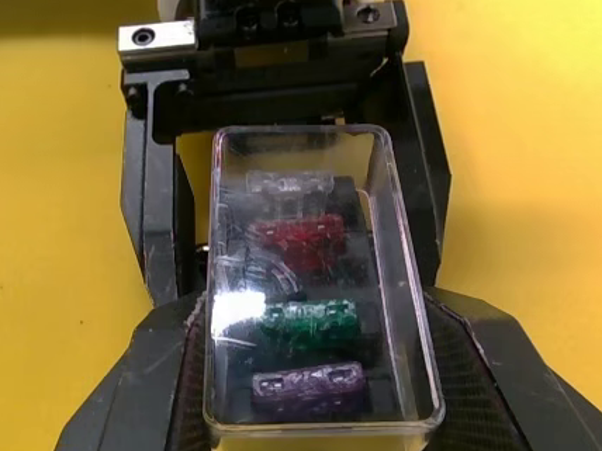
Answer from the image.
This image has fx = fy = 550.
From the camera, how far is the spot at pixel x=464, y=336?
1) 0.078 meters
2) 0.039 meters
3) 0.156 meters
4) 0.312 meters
1)
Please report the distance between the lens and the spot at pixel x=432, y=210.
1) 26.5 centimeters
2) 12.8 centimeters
2)
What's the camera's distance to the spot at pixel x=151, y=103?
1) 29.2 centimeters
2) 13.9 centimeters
2)
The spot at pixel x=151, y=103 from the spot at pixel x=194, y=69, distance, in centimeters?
1.5 centimeters
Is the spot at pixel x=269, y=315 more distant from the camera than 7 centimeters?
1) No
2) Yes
2)
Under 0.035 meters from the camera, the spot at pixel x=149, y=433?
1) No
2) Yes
1)
